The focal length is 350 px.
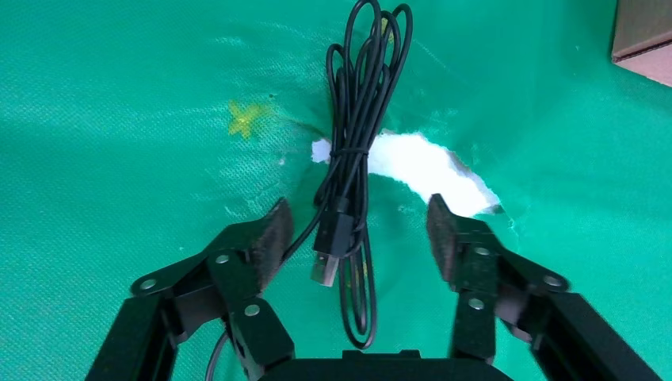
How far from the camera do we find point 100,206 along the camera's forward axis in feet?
0.49

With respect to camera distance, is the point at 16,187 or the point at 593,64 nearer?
the point at 16,187

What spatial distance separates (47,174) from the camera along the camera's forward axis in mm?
144

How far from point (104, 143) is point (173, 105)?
33 mm

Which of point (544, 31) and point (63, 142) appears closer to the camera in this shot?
point (63, 142)

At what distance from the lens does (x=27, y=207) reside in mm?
141

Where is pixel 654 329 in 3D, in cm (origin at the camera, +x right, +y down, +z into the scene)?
(21.4, 9.1, 23.2)

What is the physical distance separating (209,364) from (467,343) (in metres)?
0.13

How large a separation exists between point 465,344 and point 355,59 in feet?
0.47

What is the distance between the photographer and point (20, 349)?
14.2 cm

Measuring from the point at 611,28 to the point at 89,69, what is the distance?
0.30 metres

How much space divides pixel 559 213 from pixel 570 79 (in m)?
0.08

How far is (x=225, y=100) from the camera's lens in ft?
0.53

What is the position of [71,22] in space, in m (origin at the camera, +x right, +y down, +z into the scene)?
(-0.112, -0.072, 0.144)

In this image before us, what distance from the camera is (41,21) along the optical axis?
0.468ft

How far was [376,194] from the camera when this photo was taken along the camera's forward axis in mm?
181

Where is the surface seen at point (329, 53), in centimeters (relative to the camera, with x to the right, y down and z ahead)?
(-0.4, -6.9, 16.8)

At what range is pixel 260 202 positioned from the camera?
0.543 feet

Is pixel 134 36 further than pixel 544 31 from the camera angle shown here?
No

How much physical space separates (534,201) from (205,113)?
0.622 ft

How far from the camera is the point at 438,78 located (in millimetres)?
190
